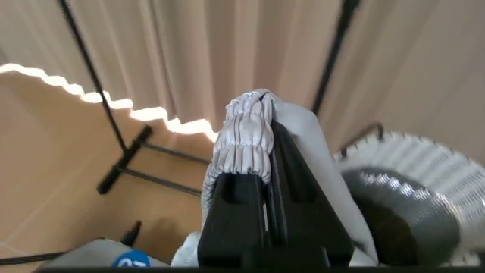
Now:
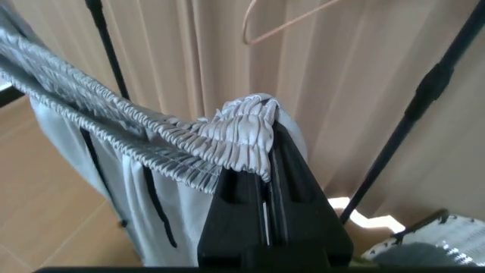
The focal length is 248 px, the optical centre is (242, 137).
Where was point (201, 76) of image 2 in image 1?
[163, 30]
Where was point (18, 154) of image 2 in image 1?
out of view
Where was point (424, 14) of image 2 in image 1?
out of view
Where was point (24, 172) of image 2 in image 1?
out of view
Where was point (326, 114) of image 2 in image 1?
[286, 59]
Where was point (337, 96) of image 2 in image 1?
[293, 40]
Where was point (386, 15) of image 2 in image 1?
out of view
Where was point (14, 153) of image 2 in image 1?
out of view
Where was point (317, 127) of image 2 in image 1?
[278, 74]
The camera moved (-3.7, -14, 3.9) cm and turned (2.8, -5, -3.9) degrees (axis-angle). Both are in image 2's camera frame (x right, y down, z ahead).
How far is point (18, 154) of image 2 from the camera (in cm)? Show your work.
Match in image 1: out of view, so can't triangulate
Depth by eye ≈ 116.7 cm
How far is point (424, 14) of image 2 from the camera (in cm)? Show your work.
Match in image 1: out of view, so can't triangulate
Depth by eye ≈ 55.6 cm
